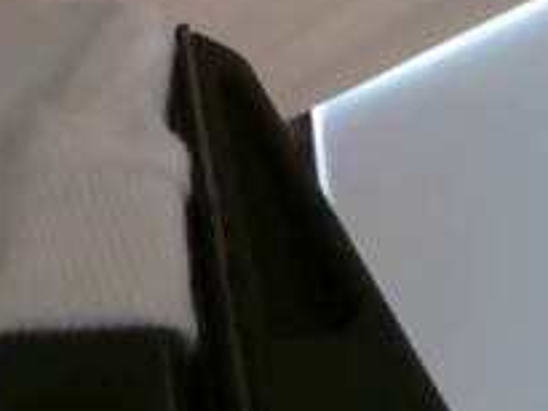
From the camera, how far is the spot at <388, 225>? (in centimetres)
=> It's about 149.6cm away.
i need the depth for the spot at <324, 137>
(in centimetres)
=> Estimated at 162.7cm.
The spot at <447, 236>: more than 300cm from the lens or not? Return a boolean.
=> false
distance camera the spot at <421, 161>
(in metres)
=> Around 1.445m.
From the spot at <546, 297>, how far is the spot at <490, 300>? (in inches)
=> Best guess: 3.6in.
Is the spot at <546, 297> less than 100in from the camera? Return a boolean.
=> true
